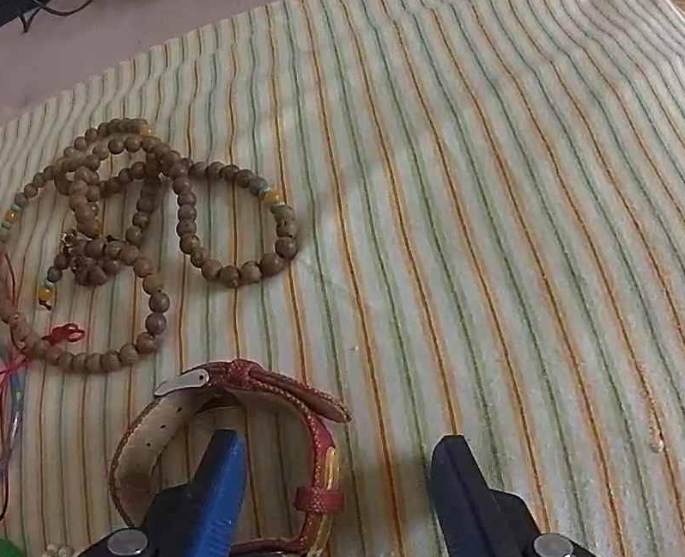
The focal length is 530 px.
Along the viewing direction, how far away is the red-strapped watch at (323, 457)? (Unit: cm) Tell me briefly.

Estimated at 11cm.

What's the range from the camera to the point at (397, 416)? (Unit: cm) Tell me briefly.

Maybe 13cm.

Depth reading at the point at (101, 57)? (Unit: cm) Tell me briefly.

It's roughly 27cm from the lens.

